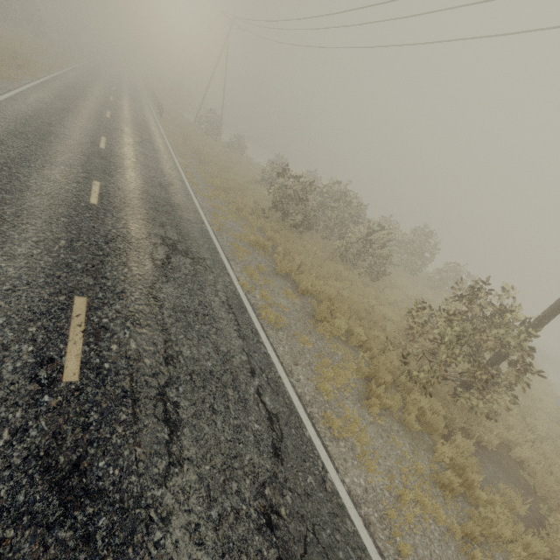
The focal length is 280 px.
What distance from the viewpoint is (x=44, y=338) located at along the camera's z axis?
158 inches

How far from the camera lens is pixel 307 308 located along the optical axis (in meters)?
9.25

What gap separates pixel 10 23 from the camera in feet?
103

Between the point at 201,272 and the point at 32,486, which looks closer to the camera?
the point at 32,486

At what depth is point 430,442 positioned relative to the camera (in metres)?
6.66

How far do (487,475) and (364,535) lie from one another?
200 inches

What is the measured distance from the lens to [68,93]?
17.5 m

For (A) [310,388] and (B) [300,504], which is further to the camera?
(A) [310,388]

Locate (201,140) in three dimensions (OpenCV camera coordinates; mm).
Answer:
(-7482, -13333, 26750)

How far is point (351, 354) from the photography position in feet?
26.7

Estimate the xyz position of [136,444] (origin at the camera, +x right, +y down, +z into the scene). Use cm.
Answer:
(-179, 204, 348)

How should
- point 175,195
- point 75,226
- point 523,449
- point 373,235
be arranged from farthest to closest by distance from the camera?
point 373,235
point 175,195
point 523,449
point 75,226

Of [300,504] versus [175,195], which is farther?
[175,195]

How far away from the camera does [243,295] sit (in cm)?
775

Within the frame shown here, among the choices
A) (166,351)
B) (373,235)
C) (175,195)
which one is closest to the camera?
(166,351)

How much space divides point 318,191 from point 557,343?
33860mm

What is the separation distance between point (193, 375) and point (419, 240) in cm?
2008

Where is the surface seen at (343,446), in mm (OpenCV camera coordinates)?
(1197, 3146, 5285)

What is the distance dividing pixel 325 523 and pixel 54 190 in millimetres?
9411

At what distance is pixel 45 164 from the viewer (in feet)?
27.4

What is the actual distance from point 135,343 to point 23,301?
1.76 metres

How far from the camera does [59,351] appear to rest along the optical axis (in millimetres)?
3967

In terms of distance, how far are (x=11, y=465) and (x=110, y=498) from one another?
1.02 m
